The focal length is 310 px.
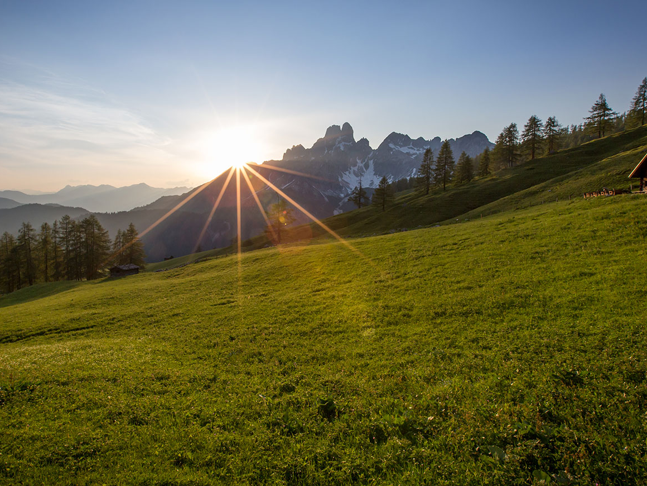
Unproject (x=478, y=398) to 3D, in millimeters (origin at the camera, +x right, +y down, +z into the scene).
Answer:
(4528, 4638, 9677)

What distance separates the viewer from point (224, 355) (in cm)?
1513

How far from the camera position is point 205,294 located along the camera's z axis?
2956 centimetres

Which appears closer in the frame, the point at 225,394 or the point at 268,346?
the point at 225,394

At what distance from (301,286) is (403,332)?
12.9m

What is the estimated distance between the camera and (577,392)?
9.33 m

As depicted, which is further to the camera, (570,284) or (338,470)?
(570,284)

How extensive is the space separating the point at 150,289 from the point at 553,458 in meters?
39.3

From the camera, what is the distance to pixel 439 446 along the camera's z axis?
7743mm

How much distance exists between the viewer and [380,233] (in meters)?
69.1

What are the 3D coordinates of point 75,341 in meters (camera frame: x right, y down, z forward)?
(-17.12, 6.77, 19.54)

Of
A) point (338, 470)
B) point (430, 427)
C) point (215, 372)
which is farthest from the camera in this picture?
point (215, 372)

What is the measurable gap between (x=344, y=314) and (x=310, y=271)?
41.8 ft

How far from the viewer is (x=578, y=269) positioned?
1922cm

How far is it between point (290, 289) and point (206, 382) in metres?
14.9

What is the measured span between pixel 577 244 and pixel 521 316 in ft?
39.1

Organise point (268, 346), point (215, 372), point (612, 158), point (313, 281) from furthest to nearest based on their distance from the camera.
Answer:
point (612, 158)
point (313, 281)
point (268, 346)
point (215, 372)

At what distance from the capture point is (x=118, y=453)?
7.54m

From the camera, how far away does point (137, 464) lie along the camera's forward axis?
7.09 m

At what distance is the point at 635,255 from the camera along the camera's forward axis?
19.6 meters

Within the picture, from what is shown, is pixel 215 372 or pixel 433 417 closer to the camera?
pixel 433 417

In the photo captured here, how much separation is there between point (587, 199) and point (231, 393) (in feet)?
144

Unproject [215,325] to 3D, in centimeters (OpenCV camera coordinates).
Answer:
(-736, 560, 2001)
